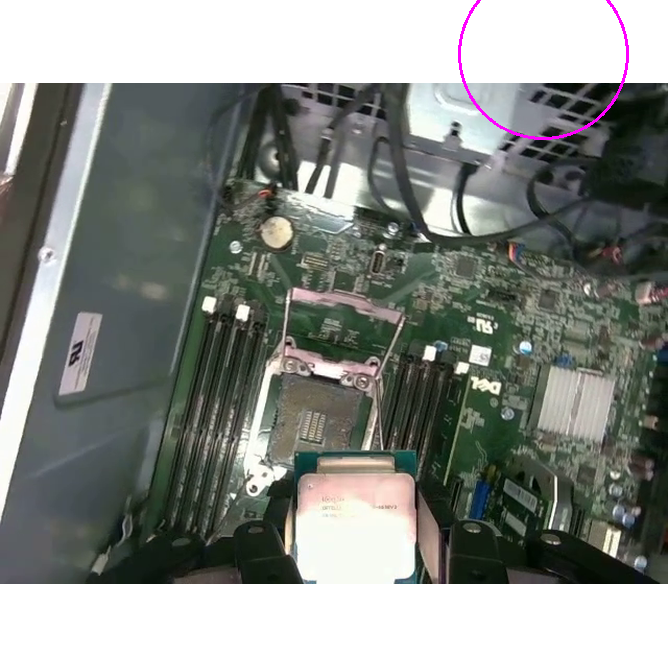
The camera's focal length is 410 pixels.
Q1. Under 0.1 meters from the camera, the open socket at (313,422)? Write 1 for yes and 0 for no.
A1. 0

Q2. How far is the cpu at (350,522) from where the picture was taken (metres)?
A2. 0.141 meters

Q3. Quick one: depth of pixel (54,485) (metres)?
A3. 0.158 meters

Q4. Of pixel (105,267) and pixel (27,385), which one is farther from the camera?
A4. pixel (105,267)

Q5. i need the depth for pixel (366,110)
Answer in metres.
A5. 0.268 meters

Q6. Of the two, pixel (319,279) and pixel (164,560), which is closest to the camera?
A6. pixel (164,560)

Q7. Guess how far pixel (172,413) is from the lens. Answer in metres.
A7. 0.260 meters

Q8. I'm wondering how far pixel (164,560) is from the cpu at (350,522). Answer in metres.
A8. 0.066 meters

